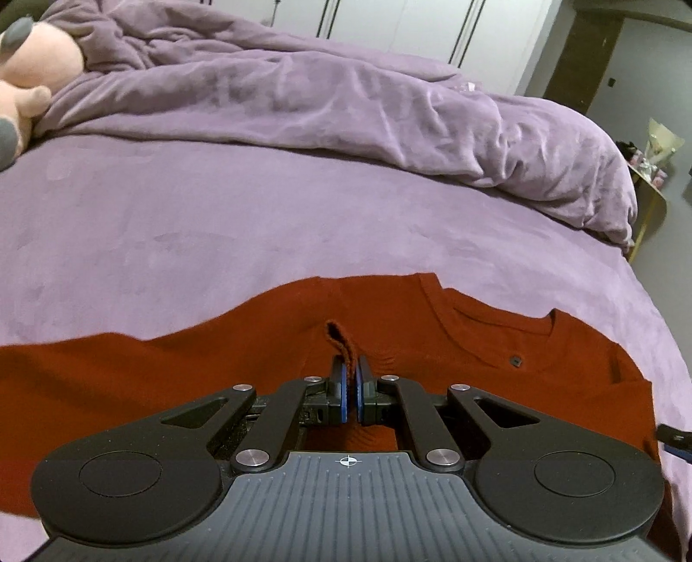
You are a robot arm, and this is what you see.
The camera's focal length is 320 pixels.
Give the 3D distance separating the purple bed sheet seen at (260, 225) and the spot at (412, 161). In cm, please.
30.0 cm
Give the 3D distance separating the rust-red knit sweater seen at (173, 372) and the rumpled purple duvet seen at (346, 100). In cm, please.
47.7 cm
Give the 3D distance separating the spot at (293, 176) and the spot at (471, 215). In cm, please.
26.5 cm
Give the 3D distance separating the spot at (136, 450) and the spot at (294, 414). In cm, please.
4.2 cm
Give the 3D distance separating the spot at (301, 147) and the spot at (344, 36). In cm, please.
160.2 cm
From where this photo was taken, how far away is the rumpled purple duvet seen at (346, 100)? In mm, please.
474 mm
